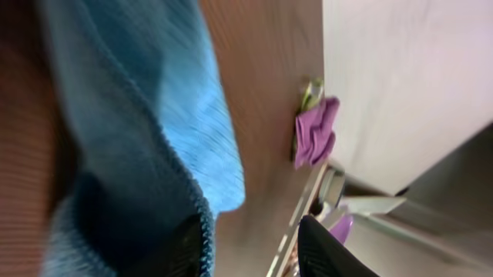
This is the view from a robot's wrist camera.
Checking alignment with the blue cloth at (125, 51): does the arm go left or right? Left, judging by the image.
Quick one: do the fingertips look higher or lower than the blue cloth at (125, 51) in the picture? In the picture, the fingertips appear lower than the blue cloth at (125, 51).
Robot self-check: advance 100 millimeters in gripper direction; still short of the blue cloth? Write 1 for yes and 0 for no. 0
